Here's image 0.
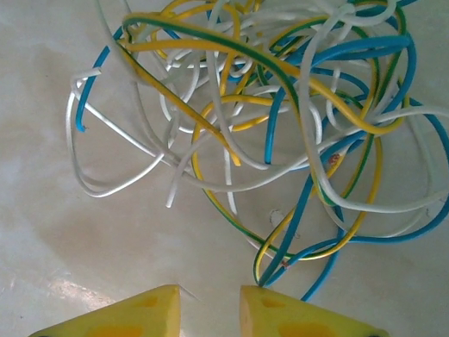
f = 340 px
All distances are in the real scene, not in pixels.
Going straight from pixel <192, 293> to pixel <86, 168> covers 6.2 centimetres.
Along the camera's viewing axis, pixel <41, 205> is 13.0 centimetres out.
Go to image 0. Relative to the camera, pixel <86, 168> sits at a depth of 12.9 centimetres.
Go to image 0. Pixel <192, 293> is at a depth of 12.1 centimetres.
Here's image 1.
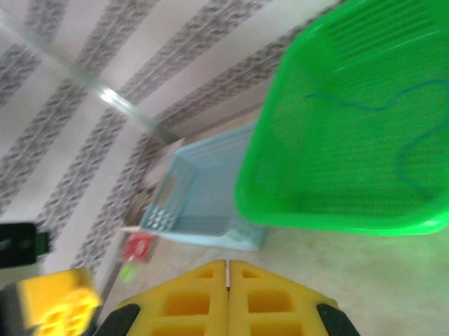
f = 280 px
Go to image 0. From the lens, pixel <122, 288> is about 12.4 centimetres away.
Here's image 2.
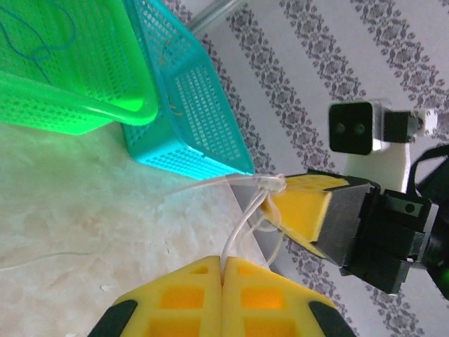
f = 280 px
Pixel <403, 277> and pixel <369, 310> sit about 58.4 centimetres from each other.
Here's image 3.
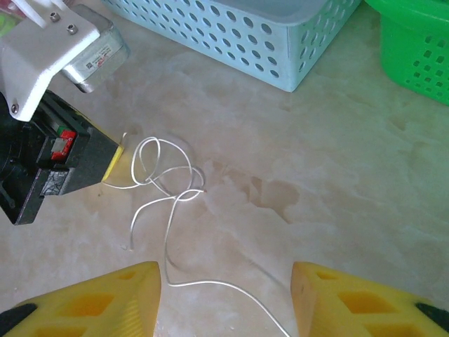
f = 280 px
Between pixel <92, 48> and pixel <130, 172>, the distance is 11.8 centimetres.
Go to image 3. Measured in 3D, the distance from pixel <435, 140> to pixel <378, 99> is 5.0 centimetres.
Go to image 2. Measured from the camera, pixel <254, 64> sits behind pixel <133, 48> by 38.0 centimetres.
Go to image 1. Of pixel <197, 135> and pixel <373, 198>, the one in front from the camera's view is pixel <373, 198>.
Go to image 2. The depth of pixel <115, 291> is 28.1 centimetres.
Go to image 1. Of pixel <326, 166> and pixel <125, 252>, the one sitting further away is pixel <125, 252>.
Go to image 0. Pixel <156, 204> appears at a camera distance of 12.5 centimetres.
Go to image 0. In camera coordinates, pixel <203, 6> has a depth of 11.9 centimetres.
